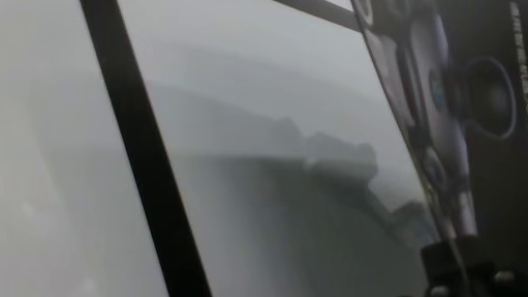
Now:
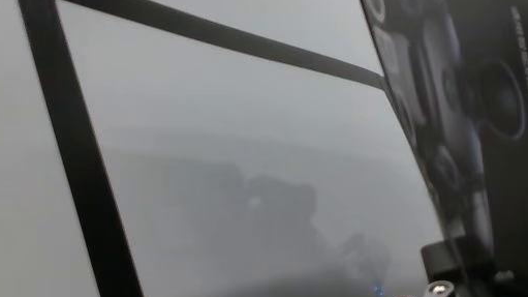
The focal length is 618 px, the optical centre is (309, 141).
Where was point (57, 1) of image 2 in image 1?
out of view
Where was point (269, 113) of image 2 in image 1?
[305, 65]
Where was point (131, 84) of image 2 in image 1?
[171, 20]
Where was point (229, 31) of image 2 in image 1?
out of view
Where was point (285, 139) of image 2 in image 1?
[321, 92]
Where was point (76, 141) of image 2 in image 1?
[120, 70]
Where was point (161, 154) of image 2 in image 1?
[203, 93]
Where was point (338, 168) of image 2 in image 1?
[372, 126]
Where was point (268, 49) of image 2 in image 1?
[302, 1]
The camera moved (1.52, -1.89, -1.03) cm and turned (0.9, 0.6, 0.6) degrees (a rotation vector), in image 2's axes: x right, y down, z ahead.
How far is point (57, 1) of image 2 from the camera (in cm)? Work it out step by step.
Same point in image 1: out of view, so can't triangulate
Depth by eye ≈ 23.0 cm
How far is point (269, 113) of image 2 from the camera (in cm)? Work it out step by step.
Same point in image 1: (305, 65)
Lens distortion: small
Corrected for the turn = (305, 65) rotated by (-0.9, -0.6, -0.6) degrees = (298, 75)
Disparity in y = 75 − 113 = -38 px
Pixels from centre = 75 − 141 = -66 px
Depth = (focal length × move down − pixels from centre × move ahead) / disparity = (618 × (-1.89) − (-66) × (-1.03)) / (-38) = (-1168.02 − 67.98) / (-38) = -1236 / (-38) = 32.5 cm
